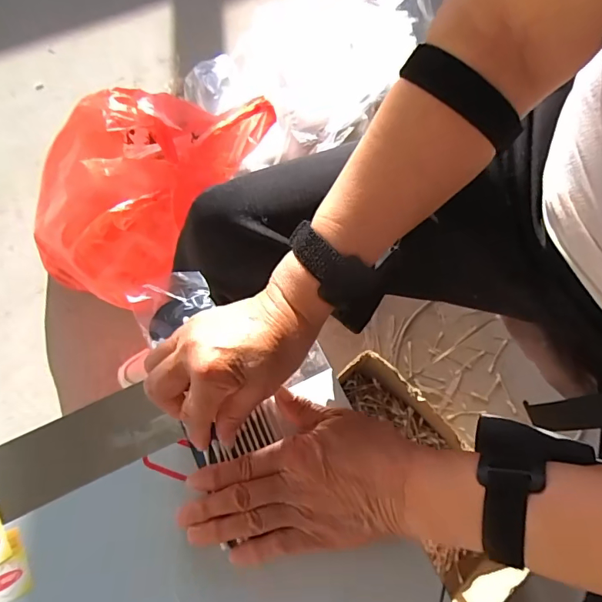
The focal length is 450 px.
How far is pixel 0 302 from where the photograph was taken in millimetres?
846

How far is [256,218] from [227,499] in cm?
22.1

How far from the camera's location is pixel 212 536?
1.012ft

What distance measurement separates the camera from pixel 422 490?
276mm

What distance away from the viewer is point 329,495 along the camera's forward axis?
29.9cm

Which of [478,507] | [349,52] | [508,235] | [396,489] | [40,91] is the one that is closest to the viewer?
[478,507]

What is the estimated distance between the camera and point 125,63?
109.0cm

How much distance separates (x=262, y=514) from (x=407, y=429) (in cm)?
43.3

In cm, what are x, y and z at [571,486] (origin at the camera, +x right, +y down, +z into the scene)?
(14.4, 9.9, 23.8)

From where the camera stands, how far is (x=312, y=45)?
77.1 cm

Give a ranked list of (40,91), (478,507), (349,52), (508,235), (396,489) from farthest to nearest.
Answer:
(40,91) > (349,52) > (508,235) > (396,489) > (478,507)

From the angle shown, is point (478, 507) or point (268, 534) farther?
point (268, 534)

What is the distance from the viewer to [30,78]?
3.486ft

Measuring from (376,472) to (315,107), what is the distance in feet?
2.380

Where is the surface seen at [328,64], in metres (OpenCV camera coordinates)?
(0.049, -0.426, 0.803)

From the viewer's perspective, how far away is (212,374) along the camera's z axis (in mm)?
279

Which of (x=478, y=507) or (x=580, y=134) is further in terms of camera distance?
(x=580, y=134)

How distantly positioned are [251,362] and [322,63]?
0.697 m

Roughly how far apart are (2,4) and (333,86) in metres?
1.014

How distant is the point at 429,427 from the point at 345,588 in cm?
43.5

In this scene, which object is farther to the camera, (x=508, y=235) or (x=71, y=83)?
(x=71, y=83)

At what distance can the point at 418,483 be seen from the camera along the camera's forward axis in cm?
27.7

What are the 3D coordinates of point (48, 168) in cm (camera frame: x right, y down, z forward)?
(-44.7, -23.5, 79.1)
